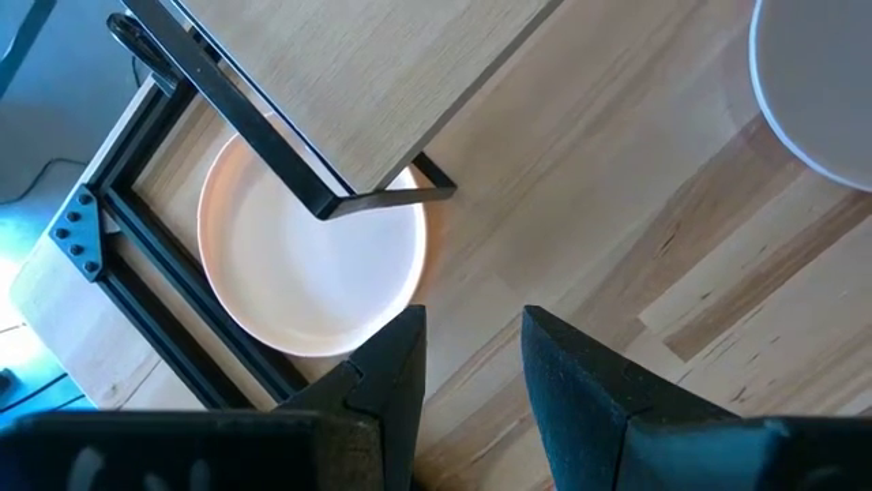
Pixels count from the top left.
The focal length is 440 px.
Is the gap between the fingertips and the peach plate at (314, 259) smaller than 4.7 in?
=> No.
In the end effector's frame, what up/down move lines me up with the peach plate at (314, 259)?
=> Down by 2.8 in.
